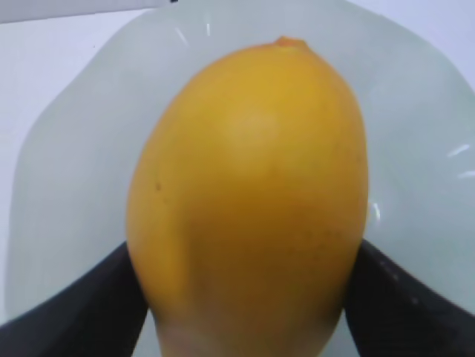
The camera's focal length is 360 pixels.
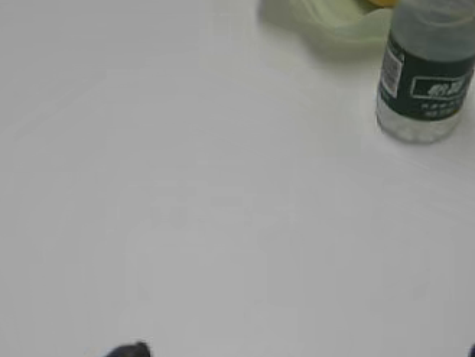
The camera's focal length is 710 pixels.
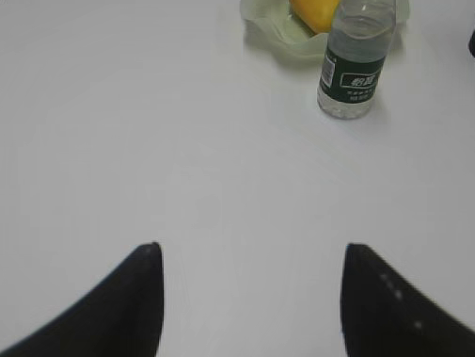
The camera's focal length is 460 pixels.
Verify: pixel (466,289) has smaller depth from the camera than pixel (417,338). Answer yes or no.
no
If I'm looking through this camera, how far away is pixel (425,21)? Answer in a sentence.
The image puts pixel (425,21) at a depth of 597 millimetres.
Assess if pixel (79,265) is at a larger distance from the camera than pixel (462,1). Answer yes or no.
no
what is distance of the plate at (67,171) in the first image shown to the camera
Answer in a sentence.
Along the camera's viewing axis, the plate at (67,171) in the first image shown is 170 millimetres out.
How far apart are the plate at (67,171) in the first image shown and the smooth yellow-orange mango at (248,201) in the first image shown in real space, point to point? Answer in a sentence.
The distance from the plate at (67,171) in the first image shown to the smooth yellow-orange mango at (248,201) in the first image shown is 124 millimetres.
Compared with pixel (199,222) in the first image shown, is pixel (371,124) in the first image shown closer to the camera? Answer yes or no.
no
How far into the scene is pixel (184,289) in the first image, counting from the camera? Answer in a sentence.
The depth of pixel (184,289) in the first image is 85 millimetres.
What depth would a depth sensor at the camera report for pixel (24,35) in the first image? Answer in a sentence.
Looking through the camera, pixel (24,35) in the first image is about 225 millimetres away.
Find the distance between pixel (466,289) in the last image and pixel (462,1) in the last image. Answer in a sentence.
The real-world distance between pixel (466,289) in the last image and pixel (462,1) in the last image is approximately 441 millimetres.
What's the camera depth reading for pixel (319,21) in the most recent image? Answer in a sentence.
The camera is separated from pixel (319,21) in the most recent image by 537 millimetres.
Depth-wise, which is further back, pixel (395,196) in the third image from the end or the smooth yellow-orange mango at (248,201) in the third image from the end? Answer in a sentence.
From the camera's viewpoint, the farther of pixel (395,196) in the third image from the end and the smooth yellow-orange mango at (248,201) in the third image from the end is pixel (395,196) in the third image from the end.
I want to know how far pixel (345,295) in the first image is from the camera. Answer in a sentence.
The depth of pixel (345,295) in the first image is 112 millimetres.
